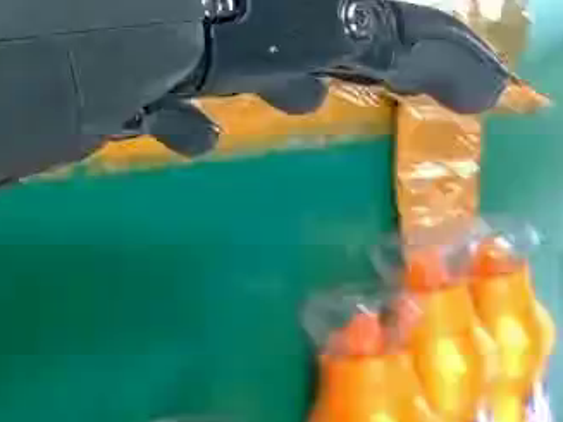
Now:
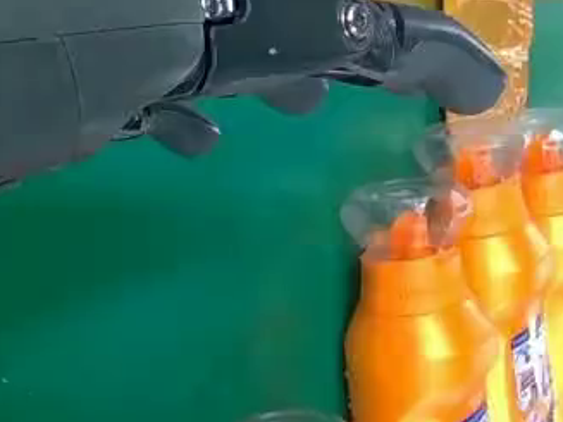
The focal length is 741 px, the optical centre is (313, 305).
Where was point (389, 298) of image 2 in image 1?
[345, 395]
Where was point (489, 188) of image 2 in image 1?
[440, 292]
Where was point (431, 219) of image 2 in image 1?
[384, 321]
